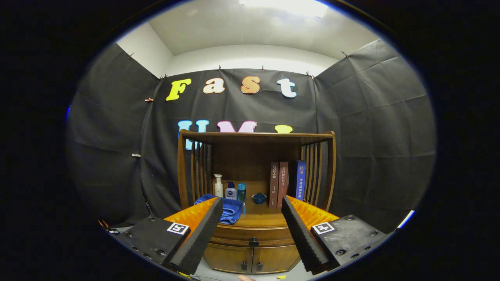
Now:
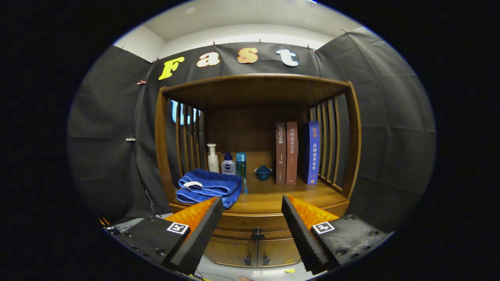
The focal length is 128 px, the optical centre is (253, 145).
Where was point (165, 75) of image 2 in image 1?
[173, 97]
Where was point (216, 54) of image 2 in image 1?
[221, 80]
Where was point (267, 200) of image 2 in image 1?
[262, 219]
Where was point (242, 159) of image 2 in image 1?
[243, 188]
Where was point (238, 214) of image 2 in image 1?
[238, 228]
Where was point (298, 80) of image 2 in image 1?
[290, 136]
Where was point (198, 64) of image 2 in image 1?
[204, 89]
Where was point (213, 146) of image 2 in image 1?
[219, 176]
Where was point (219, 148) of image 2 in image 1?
[223, 176]
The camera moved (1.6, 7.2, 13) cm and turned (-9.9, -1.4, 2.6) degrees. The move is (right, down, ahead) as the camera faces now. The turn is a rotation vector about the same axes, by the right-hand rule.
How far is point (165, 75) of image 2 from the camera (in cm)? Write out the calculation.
Same point in image 1: (173, 97)
Lens distortion: too large to triangulate
Depth by eye ~ 88.8 cm
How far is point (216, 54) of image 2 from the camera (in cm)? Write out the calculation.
Same point in image 1: (221, 80)
Lens distortion: too large to triangulate
Depth by eye ~ 92.5 cm
